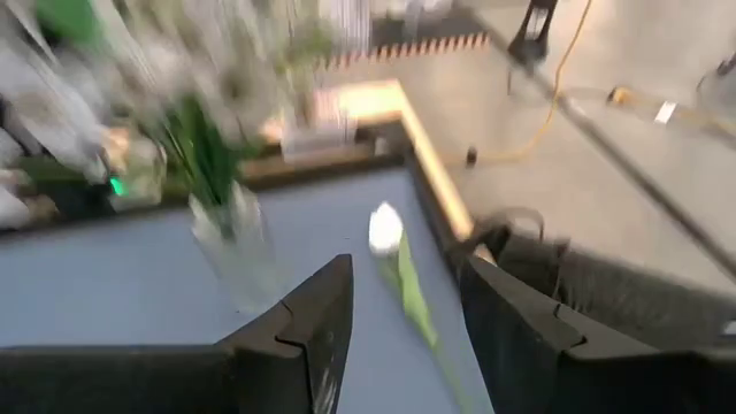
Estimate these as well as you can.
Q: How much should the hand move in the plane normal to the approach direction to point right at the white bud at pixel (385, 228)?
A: Right: 0.1 inches and down: 3.7 inches.
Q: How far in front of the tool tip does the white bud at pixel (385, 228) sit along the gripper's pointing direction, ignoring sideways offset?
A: About 9.7 inches.
